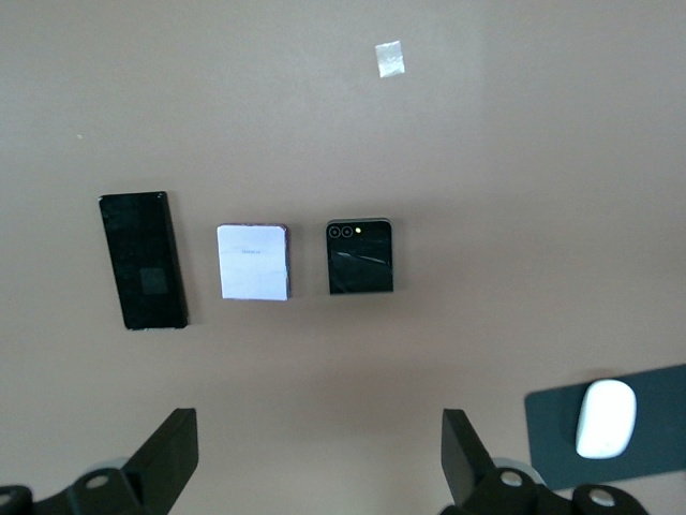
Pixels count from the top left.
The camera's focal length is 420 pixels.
(1) If the white mouse at (x=606, y=416) tows the small white-lavender phone at (x=253, y=261) behind it, which way is the pair heading in the image, left or right?
Solution: right
(2) If the white mouse at (x=606, y=416) slid sideways at a constant speed, which way, left or right, would get it out of the photo later?
Solution: left
(3) A person stands across from the camera looking straight at it. To that person, is the small squarish black phone at (x=361, y=259) on the left or right side of the small white-lavender phone at (x=253, y=261)?
Solution: left
(4) If the small squarish black phone at (x=361, y=259) and the longer black slab at (x=144, y=261) are sorted by x with reverse=False, which ends up last, the small squarish black phone at (x=361, y=259) or the longer black slab at (x=144, y=261)?
Solution: the small squarish black phone
(5) With the gripper at the image centre, which of its sides is more likely to bump the longer black slab at (x=144, y=261), right or left?
Solution: left
